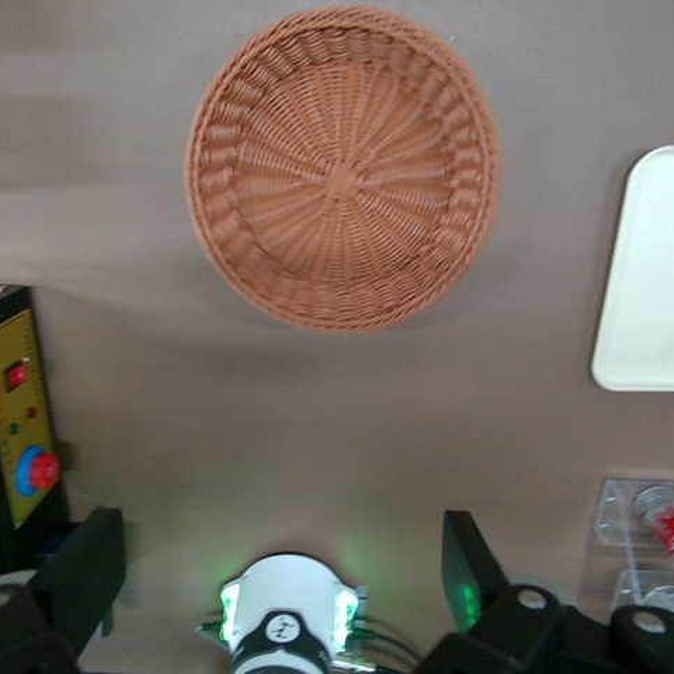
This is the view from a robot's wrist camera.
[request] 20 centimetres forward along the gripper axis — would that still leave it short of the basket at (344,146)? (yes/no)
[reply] yes
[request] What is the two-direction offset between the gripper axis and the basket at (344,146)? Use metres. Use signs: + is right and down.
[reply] (0.031, -0.182)
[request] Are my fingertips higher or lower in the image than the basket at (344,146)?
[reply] lower
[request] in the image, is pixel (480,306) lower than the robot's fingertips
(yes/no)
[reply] no
